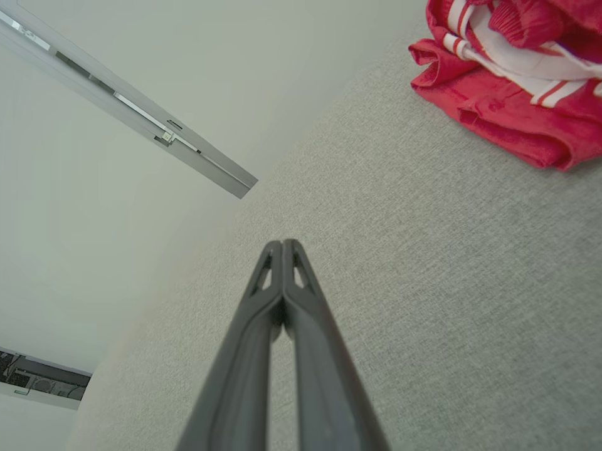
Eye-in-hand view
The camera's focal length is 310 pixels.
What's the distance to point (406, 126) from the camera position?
26 cm
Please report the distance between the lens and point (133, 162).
71 cm
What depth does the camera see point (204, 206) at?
81 cm
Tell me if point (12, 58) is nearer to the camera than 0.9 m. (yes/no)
yes
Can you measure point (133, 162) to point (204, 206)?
21 cm
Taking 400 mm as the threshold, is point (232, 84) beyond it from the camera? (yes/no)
yes
